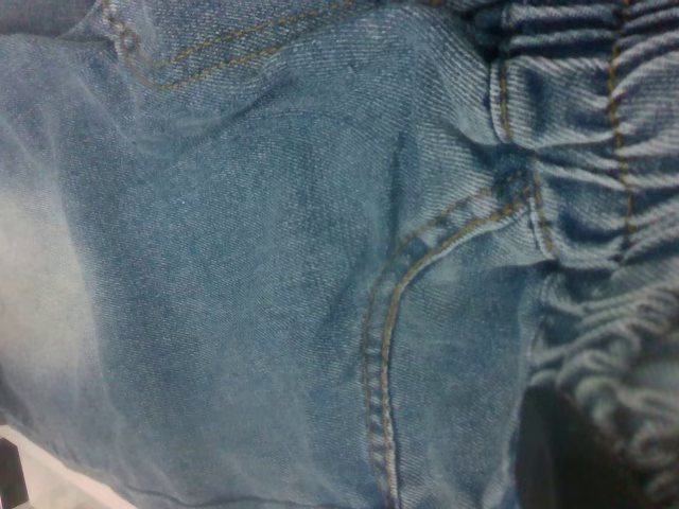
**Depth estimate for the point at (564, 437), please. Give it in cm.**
~10.4 cm

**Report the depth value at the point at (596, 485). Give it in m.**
~0.090 m

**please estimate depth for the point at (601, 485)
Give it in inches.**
~3.5 in

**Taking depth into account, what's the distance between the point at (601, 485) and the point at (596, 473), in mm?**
~3 mm

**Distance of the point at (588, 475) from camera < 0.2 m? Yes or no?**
Yes

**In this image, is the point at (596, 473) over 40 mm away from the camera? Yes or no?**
Yes

